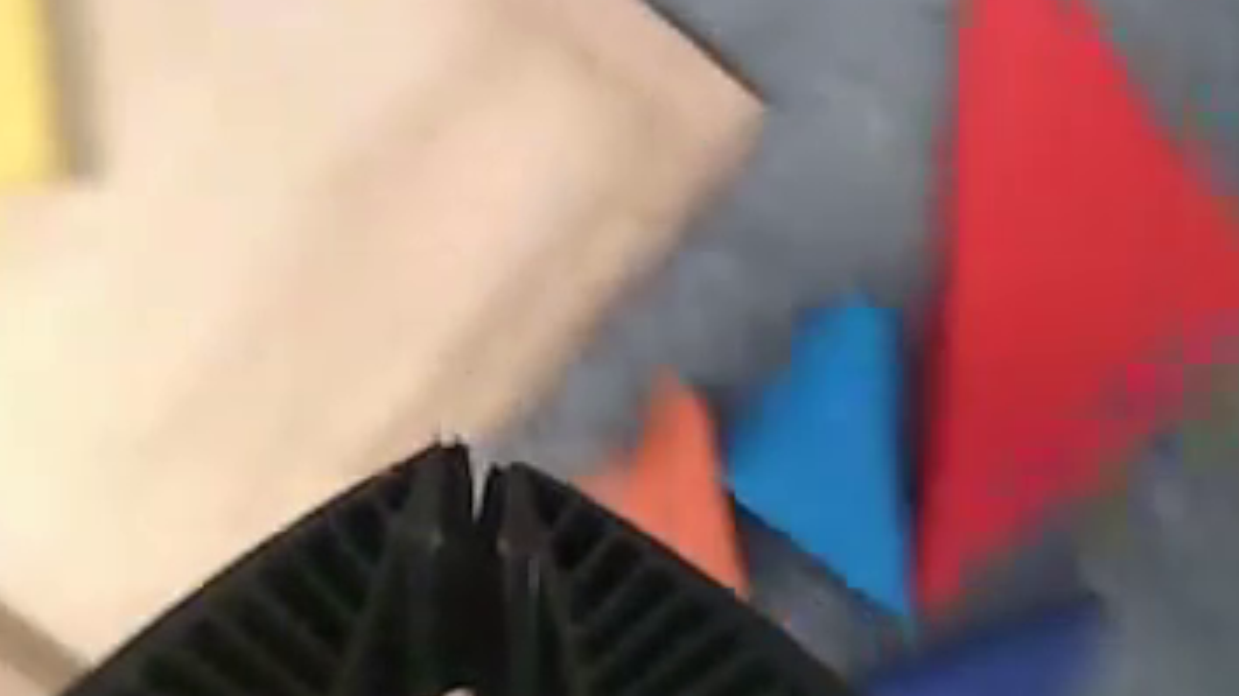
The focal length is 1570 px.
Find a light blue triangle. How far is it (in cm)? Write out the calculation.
Location: (813, 463)
Opposite edges: (726, 462), (900, 455)
Size in the image = √((900 - 726)² + (462 - 455)²) = 174 px
Actual size ≈ 2.4 cm
Depth = focal length · actual size / size in the image = 1570 · 2.4 / 174 = 21.7 cm
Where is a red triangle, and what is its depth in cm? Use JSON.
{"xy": [1107, 271], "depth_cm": 21.8}
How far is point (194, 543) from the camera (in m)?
0.203
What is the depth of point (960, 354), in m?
0.214
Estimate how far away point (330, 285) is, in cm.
20.4
